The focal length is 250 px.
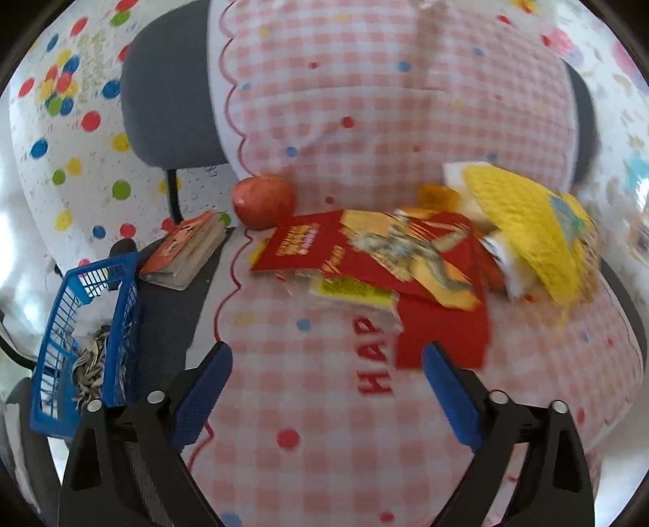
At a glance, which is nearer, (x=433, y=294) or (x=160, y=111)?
(x=433, y=294)

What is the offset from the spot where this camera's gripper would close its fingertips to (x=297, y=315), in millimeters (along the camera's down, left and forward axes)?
(-2, 23, 74)

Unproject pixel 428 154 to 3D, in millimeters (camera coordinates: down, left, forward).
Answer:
(-159, -132, 280)

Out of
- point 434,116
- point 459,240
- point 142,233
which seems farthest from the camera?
point 142,233

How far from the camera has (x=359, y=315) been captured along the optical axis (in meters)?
0.198

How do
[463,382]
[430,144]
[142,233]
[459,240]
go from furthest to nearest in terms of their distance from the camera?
[142,233] > [430,144] > [459,240] > [463,382]

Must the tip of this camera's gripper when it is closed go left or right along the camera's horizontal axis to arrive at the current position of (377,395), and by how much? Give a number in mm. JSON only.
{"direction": "right", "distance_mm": 34}

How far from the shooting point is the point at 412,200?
328 millimetres

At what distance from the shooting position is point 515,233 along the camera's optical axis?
0.175 metres

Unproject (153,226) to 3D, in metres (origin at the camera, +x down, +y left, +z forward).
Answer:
(-0.109, 0.374, 0.440)

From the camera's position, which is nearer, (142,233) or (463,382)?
(463,382)

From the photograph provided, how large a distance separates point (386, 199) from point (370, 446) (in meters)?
0.289

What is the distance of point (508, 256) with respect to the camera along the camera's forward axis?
0.598ft

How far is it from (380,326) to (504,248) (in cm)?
13.5

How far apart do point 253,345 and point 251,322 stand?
23 mm

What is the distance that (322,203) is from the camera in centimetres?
33.4

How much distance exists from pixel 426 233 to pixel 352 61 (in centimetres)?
20.4

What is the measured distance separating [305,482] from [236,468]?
4.6 centimetres

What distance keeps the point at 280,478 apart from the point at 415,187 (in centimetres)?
35.1

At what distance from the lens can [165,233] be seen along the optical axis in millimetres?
463

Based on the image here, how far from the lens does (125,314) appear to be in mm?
155

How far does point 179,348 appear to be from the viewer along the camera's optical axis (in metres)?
0.182

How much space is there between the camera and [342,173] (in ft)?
0.972

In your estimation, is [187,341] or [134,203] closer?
[187,341]

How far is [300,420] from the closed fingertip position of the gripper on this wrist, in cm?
6.3

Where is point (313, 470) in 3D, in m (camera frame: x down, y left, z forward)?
(0.120, 0.008, 0.120)

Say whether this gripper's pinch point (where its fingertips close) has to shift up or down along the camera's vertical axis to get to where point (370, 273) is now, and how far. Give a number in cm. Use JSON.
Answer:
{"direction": "up", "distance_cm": 3.7}
